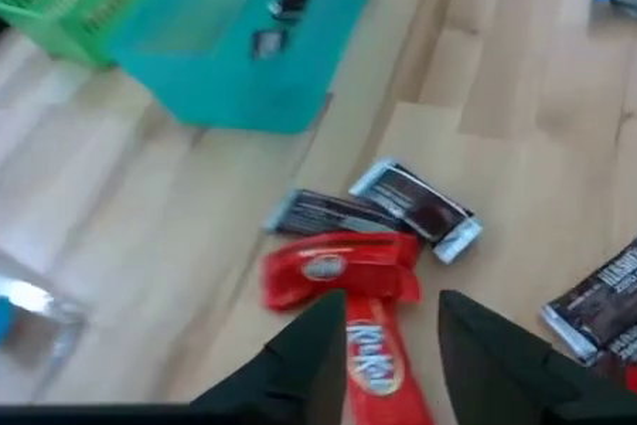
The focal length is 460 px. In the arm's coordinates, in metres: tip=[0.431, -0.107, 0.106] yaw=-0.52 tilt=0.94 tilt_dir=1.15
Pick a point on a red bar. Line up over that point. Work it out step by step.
Red bar: at (370, 344)
Going straight down, the gripper lands at: (408, 402)
Error right in the picture ~ -0.015 m
Error up in the picture ~ 0.025 m
Picture right, in the arm's axes = (cos(yaw), sin(yaw)) = (cos(-0.52), sin(-0.52)) = (0.868, -0.497)
Picture up, in the arm's axes = (-sin(yaw), cos(yaw)) = (0.497, 0.868)
Move = error right * picture right + error up * picture up = -0.015 * (0.868, -0.497) + 0.025 * (0.497, 0.868) = (-0.001, 0.029) m
New position = tip + move = (0.431, -0.107) + (-0.001, 0.029) = (0.430, -0.078) m
Distance to move = sqrt((-0.001)**2 + 0.029**2) = 0.029 m
Already lined up (within 0.02 m)? 0.029 >= 0.02, so no
